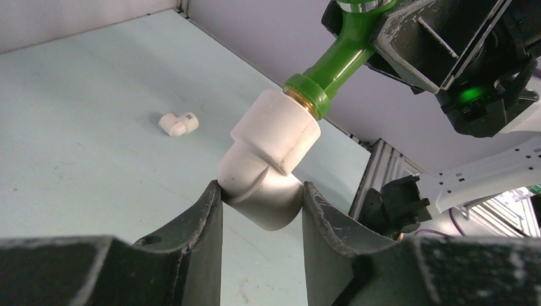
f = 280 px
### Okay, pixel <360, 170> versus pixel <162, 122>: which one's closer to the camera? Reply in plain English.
Weighing pixel <360, 170> against pixel <162, 122> for camera distance, the nearer is pixel <162, 122>.

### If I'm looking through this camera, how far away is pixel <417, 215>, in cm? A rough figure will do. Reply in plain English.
Pixel <417, 215> appears at a camera distance of 47 cm.

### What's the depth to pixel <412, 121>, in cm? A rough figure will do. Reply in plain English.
The estimated depth of pixel <412, 121> from the camera is 74 cm.

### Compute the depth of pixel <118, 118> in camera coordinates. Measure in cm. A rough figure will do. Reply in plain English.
Pixel <118, 118> sits 51 cm from the camera.

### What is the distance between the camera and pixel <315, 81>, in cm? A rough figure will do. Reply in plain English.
From the viewpoint of this photo, pixel <315, 81> is 13 cm away.

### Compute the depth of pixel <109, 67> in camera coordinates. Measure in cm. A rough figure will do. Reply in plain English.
In camera coordinates, pixel <109, 67> has a depth of 57 cm.

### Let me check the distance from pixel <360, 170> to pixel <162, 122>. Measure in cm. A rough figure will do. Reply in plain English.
The distance of pixel <360, 170> from pixel <162, 122> is about 48 cm.

